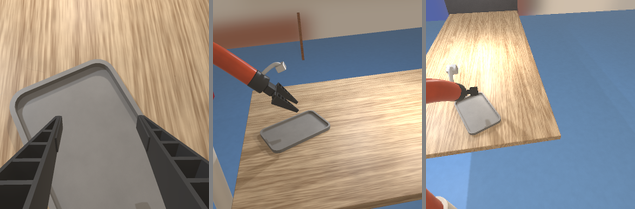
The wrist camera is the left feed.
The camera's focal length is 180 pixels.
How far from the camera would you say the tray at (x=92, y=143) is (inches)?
Roughly 9.6 in.

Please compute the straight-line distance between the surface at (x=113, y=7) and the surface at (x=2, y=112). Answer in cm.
Roughly 26.3 cm.

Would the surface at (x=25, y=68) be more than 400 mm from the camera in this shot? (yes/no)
No.

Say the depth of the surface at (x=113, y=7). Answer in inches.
Roughly 13.1 in.

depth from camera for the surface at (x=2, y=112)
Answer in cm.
Roughly 24.2 cm.

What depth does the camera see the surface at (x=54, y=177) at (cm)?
Roughly 22.3 cm.

